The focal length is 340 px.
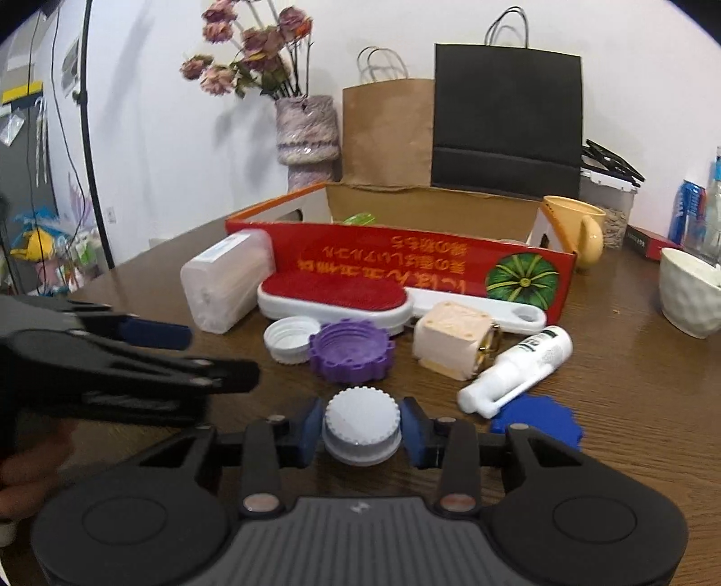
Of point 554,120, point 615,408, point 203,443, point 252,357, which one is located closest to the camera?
point 203,443

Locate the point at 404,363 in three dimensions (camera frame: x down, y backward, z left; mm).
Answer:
(26, -227, -29)

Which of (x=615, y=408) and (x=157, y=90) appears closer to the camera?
(x=615, y=408)

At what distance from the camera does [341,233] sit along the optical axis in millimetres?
275

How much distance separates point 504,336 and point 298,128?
57.2cm

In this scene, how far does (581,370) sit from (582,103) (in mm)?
443

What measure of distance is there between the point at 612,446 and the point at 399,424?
138mm

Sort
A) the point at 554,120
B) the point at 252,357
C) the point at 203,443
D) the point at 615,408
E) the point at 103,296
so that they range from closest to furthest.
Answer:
1. the point at 203,443
2. the point at 615,408
3. the point at 252,357
4. the point at 103,296
5. the point at 554,120

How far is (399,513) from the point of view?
5.4 centimetres

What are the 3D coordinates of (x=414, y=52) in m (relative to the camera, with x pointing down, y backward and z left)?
(-0.549, -0.506, -0.106)

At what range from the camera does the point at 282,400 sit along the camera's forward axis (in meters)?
0.200

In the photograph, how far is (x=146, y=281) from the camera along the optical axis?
0.387 m

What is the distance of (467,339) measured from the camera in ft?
0.637

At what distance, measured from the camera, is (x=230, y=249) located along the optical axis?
25.6 cm

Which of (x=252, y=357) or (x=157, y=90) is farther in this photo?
(x=157, y=90)

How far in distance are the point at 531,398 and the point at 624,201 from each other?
477 mm

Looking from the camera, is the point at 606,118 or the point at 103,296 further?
the point at 606,118

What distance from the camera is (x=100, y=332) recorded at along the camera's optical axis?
0.531ft

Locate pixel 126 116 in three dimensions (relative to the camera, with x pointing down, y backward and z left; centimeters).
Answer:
(-85.5, -91.6, 96.3)

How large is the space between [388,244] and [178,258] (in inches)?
14.06

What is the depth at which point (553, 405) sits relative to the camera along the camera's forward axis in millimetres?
161

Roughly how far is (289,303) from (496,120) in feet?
1.492

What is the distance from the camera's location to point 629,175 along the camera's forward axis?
1.233 ft
